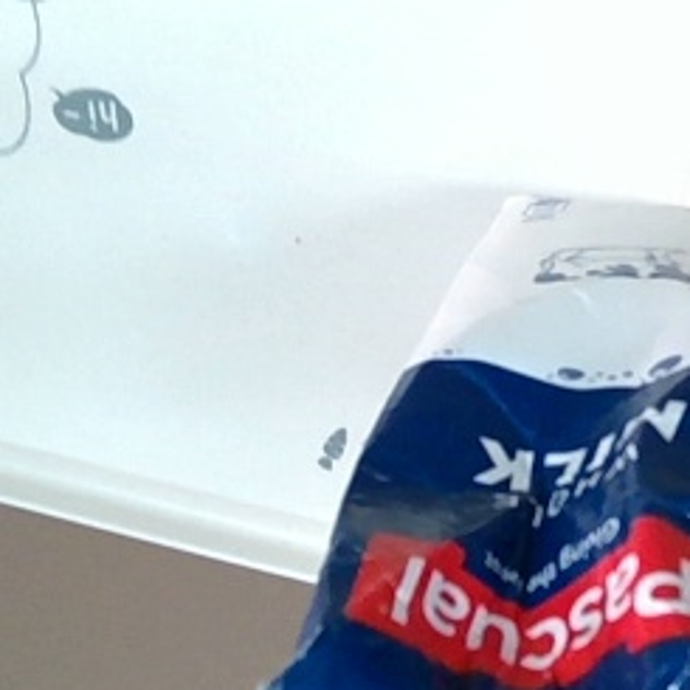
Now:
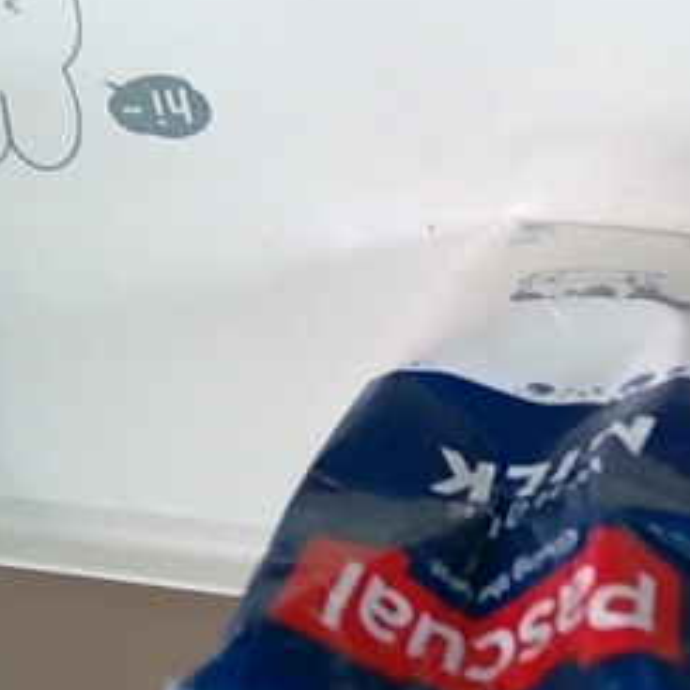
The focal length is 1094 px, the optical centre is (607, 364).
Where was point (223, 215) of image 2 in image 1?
[134, 208]
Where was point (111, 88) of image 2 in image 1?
[56, 94]
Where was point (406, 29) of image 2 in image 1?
[294, 79]
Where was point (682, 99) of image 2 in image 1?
[503, 162]
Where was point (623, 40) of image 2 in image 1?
[461, 109]
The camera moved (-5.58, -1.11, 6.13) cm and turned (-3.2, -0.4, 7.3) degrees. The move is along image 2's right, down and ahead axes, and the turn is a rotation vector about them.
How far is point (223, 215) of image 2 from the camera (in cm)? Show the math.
Match in image 1: (134, 208)
Lens distortion: small
Without the rotation = (134, 208) rotated by (3.2, 0.4, -7.3) degrees = (119, 207)
Shift in x = 119 - 223 = -104 px
Pixels from centre = 119 - 607 = -488 px
Depth = (focal length × move right - pixels from centre × move ahead) / shift = (1094 × (-5.58) - (-488) × 6.13) / (-104) = (-6104.52 - (-2991.44)) / (-104) = -3113.08 / (-104) = 29.9 cm
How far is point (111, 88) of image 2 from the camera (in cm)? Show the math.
Match in image 1: (56, 94)
Lens distortion: small
Without the rotation = (56, 94) rotated by (3.2, 0.4, -7.3) degrees = (24, 102)
Shift in x = 24 - 111 = -87 px
Pixels from centre = 24 - 607 = -583 px
Depth = (focal length × move right - pixels from centre × move ahead) / shift = (1094 × (-5.58) - (-583) × 6.13) / (-87) = (-6104.52 - (-3573.79)) / (-87) = -2530.73 / (-87) = 29.1 cm
